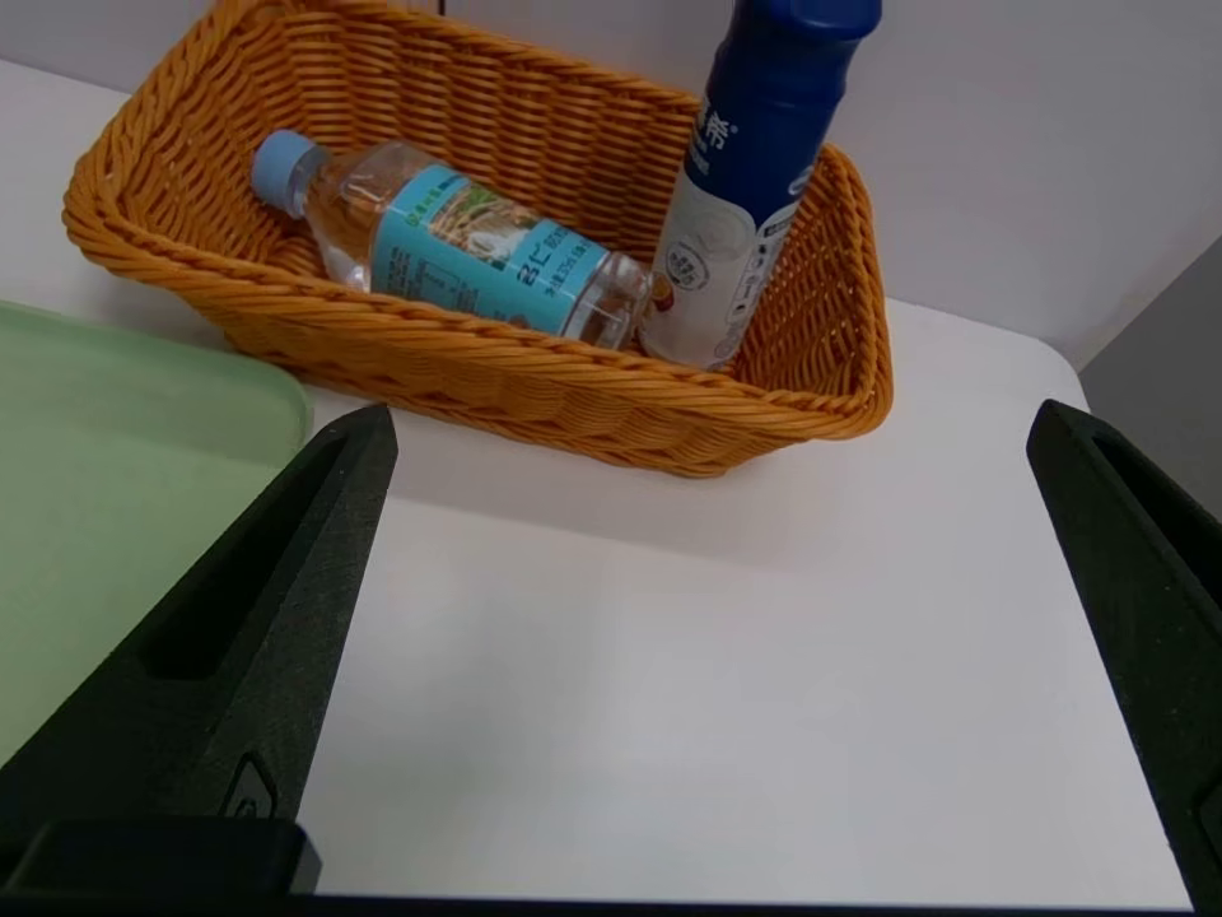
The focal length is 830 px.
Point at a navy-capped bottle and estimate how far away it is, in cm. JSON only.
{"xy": [775, 87], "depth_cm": 26.9}
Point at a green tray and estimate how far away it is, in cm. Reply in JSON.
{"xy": [51, 447], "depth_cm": 29.8}
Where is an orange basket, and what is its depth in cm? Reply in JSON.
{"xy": [351, 71], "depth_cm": 38.7}
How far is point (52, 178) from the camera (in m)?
0.38
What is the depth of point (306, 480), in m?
0.10
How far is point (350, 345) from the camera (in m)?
0.30
